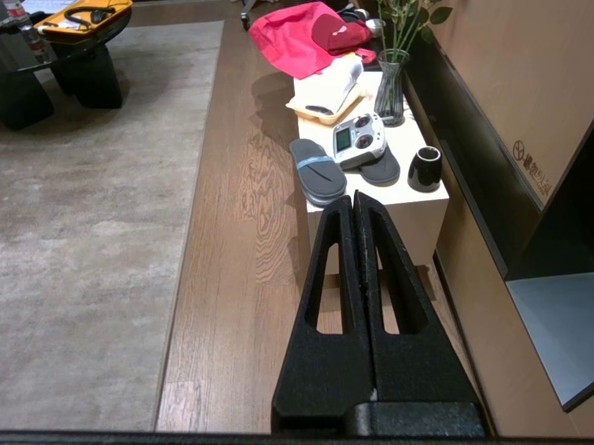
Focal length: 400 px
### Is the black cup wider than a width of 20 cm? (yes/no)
no

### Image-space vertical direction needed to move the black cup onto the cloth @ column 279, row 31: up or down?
up

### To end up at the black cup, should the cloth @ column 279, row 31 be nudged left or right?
right

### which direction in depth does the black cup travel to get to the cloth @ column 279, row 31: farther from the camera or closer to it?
farther

